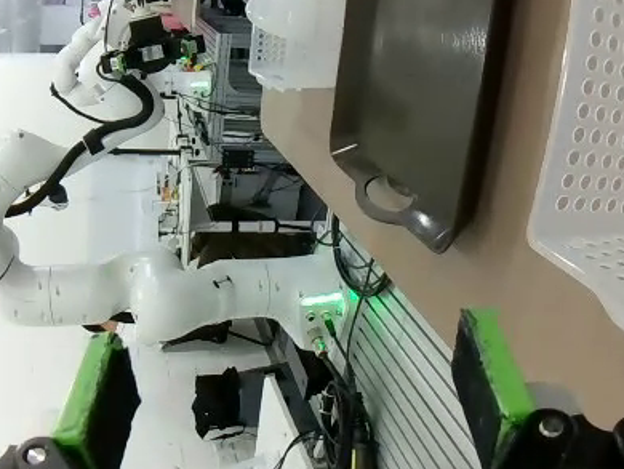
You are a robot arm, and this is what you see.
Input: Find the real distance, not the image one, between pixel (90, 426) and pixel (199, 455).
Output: around 86.4 inches
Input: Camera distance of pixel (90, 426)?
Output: around 3.9 inches
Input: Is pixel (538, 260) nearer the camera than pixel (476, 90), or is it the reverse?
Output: pixel (538, 260)
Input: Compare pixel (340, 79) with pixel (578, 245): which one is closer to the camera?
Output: pixel (578, 245)
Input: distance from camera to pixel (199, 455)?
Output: around 82.6 inches
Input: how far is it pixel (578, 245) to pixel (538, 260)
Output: around 4.8 inches
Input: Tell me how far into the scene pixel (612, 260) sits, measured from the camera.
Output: around 10.7 inches
